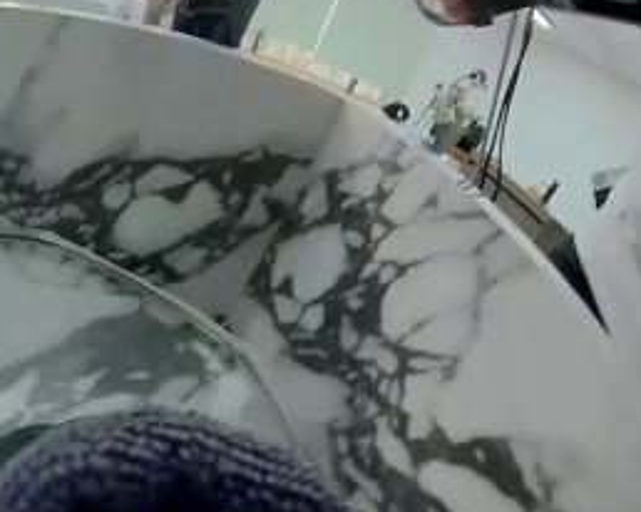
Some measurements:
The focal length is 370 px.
Tell me if the spot at (309, 257) is nearer to the camera than 8.3 cm. -> no
How far into the scene is the spot at (329, 224), counting from the camera? I need it in centimetres. -> 19.6 cm
From where the camera sits, does the spot at (373, 192) lie nearer than the spot at (309, 214)? -> yes
Given 8 cm, is the spot at (38, 301) nearer the camera than that? -> no
If you measured from the camera, would the spot at (346, 224) or the spot at (301, 23) be closer? -> the spot at (346, 224)
dist the spot at (373, 192) to the spot at (309, 257)? I need it in centimetres. -> 5.0 cm
